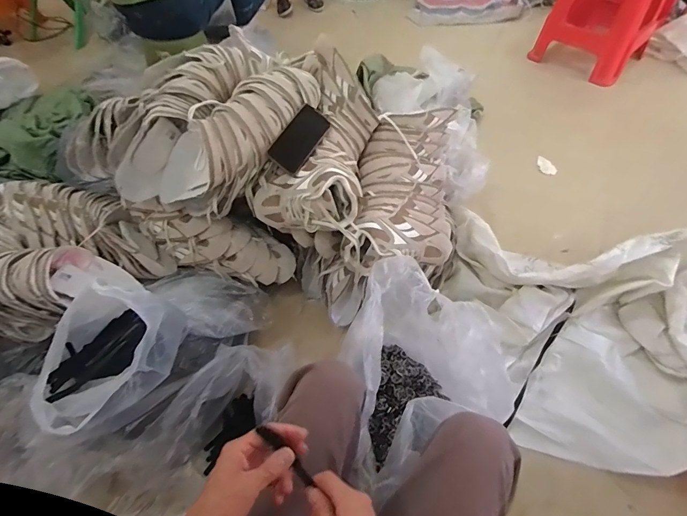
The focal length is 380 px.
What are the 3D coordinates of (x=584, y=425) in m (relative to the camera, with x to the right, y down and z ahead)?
(0.554, 0.384, 0.883)

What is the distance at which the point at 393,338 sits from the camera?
76.5 centimetres

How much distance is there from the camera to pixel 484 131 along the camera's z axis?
1543mm

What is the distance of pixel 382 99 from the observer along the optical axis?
4.807ft

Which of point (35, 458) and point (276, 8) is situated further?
point (276, 8)

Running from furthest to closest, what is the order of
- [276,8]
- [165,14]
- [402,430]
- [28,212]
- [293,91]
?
[276,8], [165,14], [28,212], [293,91], [402,430]

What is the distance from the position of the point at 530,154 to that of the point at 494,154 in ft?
0.512

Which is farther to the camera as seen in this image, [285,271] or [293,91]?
[285,271]

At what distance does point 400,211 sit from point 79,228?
2.641ft

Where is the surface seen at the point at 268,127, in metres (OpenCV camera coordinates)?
(-0.156, -0.273, 0.805)

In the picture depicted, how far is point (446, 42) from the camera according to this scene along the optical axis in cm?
202.1

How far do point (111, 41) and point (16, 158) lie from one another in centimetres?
102.4

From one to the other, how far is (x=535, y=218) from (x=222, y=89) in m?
1.040

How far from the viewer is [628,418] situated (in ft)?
2.842

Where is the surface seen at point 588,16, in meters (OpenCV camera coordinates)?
(1.224, -1.203, 1.922)

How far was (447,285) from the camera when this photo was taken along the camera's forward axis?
42.39 inches

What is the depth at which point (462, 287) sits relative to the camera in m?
1.055

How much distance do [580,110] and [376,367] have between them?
1710mm

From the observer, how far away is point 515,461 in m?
0.494

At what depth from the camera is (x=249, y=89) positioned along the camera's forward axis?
852mm

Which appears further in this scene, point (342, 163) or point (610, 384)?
point (610, 384)

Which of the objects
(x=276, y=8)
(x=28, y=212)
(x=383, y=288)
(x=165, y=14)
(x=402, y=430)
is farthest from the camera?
(x=276, y=8)

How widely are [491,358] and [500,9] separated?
2170 mm
